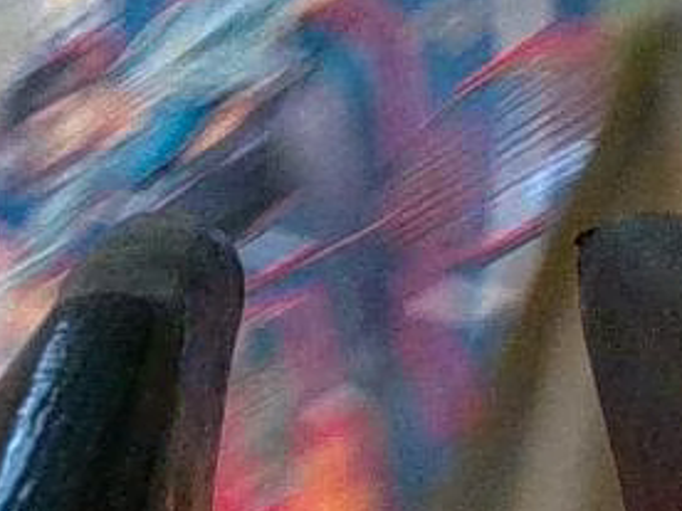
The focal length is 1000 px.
What is the depth value of point (100,107) in cm? Leave out the unit. 28.5
Depth of point (584,119) from the viewer in cm? Leave out the unit. 18.5
Checking: how far is point (245,216) from my camera right now in cm? Leave out the unit. 22.4
For this image, is the camera closer to point (253,90) or not, when compared with point (364,366)? No
How far away from the viewer does point (339,90) sit in cm? Leave out the unit. 22.5
distance camera point (174,332)
In cm, please. Leave out the unit. 7.5
Give an estimate of the distance between point (364,366) and point (245,216). In cm, please. Leave out the unit. 5.4
